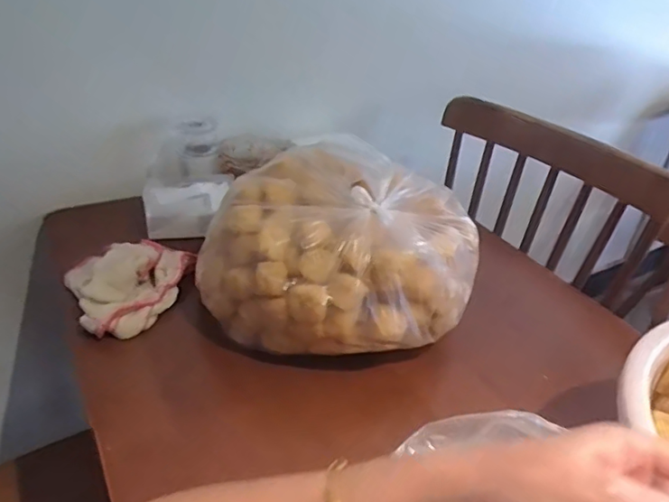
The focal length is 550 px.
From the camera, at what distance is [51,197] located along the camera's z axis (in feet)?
2.370

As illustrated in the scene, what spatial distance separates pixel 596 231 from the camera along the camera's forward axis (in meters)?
0.863

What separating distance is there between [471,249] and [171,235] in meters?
0.411

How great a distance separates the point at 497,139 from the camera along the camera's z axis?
0.941 m

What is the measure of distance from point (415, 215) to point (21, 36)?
386 millimetres

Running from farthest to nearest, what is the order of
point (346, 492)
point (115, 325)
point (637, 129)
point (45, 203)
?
point (637, 129)
point (45, 203)
point (115, 325)
point (346, 492)

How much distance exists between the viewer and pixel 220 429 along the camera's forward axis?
0.540 metres

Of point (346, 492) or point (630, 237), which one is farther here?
point (630, 237)

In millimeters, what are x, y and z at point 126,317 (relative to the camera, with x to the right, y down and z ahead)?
(-223, 71, 587)

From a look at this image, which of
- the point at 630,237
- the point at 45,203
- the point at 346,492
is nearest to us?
the point at 346,492

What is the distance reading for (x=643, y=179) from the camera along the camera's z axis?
782 millimetres

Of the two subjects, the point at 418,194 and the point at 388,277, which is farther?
the point at 418,194

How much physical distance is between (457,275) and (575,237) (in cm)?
42.4

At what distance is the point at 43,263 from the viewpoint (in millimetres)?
843

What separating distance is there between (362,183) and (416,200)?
0.211ft

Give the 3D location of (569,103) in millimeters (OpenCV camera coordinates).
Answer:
(620, -390, 1444)

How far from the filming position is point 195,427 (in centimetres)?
52.5

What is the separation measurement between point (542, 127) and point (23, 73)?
2.452 ft

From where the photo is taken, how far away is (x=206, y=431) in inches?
21.04

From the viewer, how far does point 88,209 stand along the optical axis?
32.14 inches

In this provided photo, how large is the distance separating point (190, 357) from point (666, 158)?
1.667 m

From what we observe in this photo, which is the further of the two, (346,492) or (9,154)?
(9,154)

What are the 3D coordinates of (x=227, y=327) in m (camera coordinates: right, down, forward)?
(-0.116, 0.083, 0.597)
